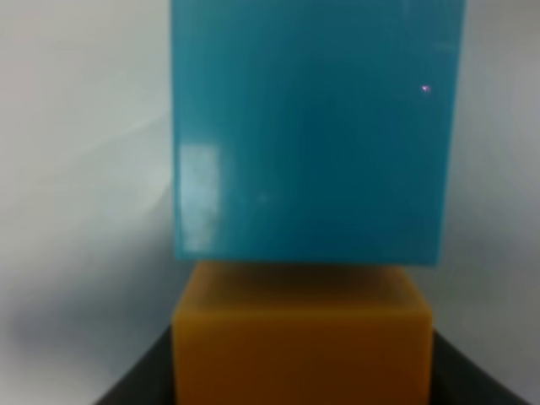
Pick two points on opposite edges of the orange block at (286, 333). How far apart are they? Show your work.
Actual span ≈ 4.6 cm
Endpoints: (173, 333), (431, 333)
Apparent span = 431 - 173 = 258 px
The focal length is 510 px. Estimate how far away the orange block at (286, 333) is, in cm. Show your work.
Distance from the camera = focal length × actual span / apparent span = 510 × 4.6 / 258 = 9.1 cm
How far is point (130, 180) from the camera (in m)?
0.12
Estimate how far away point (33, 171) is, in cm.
11.7
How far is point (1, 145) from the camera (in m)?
0.12
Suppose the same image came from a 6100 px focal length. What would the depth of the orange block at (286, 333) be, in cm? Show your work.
Distance from the camera = focal length × actual span / apparent span = 6100 × 4.6 / 258 = 108.8 cm
